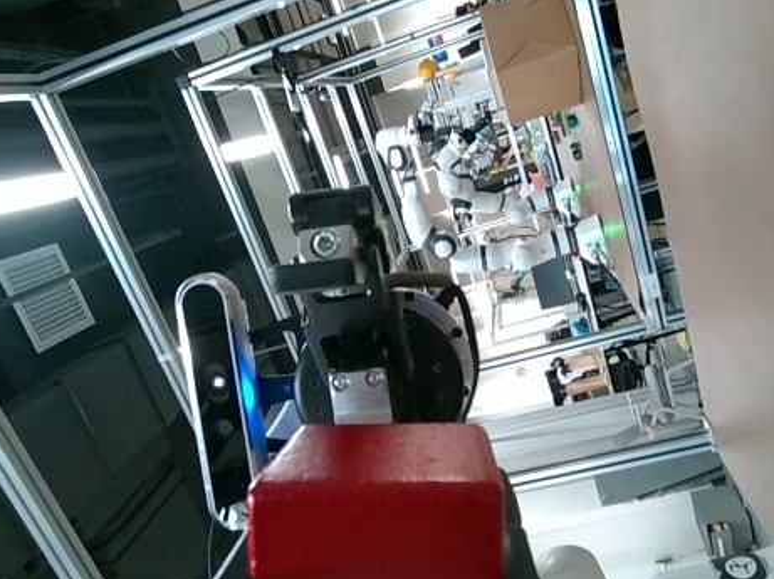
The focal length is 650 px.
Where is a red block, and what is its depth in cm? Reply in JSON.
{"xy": [375, 521], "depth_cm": 12.5}
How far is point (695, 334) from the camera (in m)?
1.303
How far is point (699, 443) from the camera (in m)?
1.449
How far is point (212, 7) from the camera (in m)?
1.329
